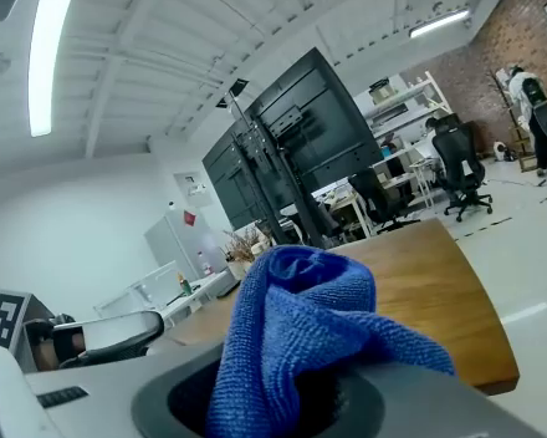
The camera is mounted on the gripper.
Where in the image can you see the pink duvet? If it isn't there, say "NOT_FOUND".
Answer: NOT_FOUND
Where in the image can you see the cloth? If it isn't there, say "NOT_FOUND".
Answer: (x=292, y=346)
